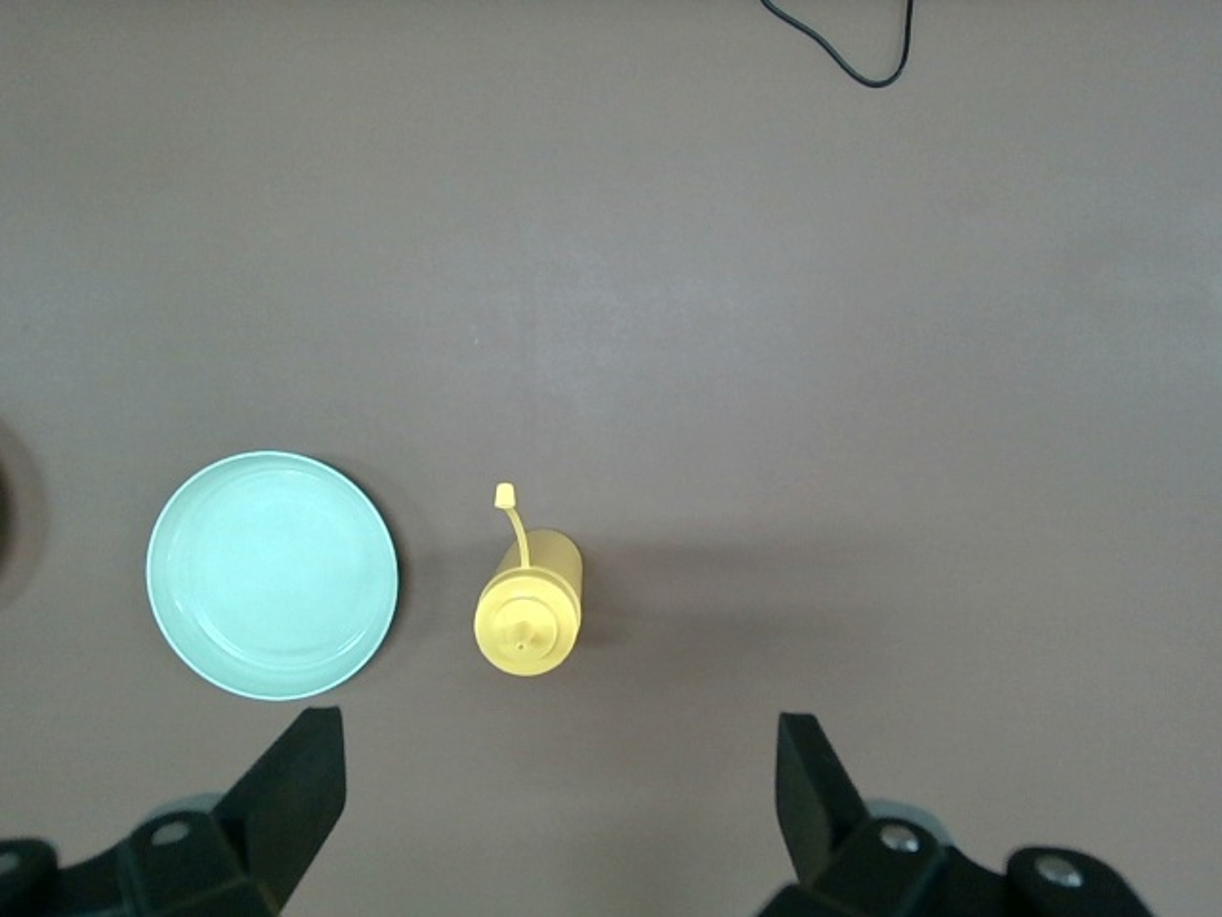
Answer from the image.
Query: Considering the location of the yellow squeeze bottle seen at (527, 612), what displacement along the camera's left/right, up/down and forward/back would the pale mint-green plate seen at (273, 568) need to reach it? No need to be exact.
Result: right 224 millimetres, then down 1 millimetre, then back 164 millimetres
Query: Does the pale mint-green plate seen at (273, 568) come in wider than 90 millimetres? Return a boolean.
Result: true
